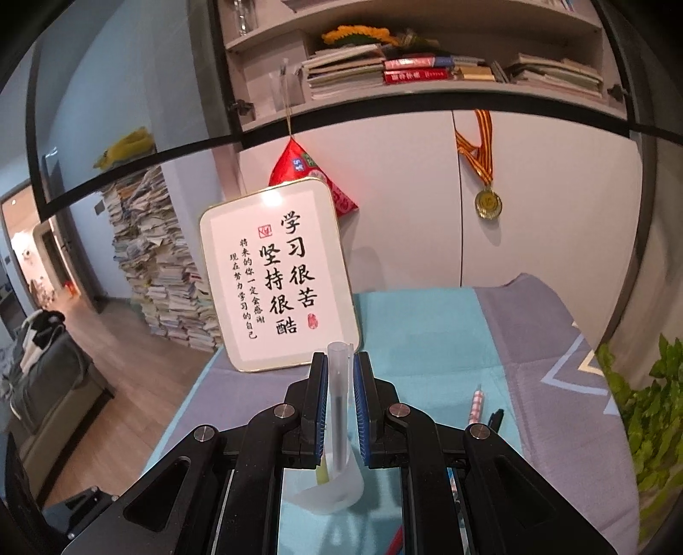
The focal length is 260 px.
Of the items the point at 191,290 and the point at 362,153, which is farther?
the point at 191,290

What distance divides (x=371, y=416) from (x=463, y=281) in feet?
1.942

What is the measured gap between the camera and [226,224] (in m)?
0.327

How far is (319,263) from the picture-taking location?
0.330 meters

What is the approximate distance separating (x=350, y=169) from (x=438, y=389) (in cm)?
45.8

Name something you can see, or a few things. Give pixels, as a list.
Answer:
- translucent grey pen [337,410]

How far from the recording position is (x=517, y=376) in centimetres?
25.1

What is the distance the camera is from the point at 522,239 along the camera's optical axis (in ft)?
1.575

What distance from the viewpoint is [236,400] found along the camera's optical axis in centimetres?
31.0

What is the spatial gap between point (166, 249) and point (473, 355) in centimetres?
111.5

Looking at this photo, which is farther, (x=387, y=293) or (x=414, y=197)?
(x=414, y=197)

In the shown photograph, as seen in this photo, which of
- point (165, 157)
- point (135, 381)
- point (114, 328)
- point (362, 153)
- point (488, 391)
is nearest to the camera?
point (488, 391)

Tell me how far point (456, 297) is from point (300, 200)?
0.944ft

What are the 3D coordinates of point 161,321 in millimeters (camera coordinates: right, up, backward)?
(-1037, -175, -1277)

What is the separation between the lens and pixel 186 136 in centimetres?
50.2

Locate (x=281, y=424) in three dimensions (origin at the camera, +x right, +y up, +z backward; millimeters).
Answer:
(-17, -40, -72)

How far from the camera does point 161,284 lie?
1.085 meters

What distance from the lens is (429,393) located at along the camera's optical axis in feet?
0.889
